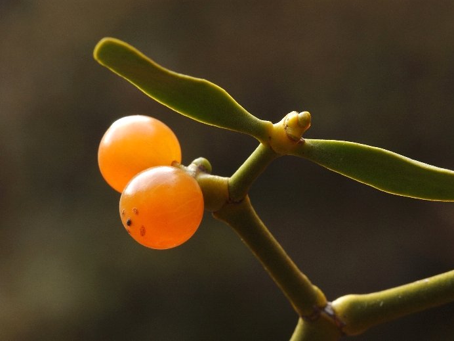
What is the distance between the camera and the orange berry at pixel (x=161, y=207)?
Around 8.4 centimetres.
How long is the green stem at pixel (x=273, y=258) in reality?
Around 1.5 centimetres.
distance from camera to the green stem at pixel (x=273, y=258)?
Around 9.0 centimetres.
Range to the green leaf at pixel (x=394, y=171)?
Around 8.0 centimetres.
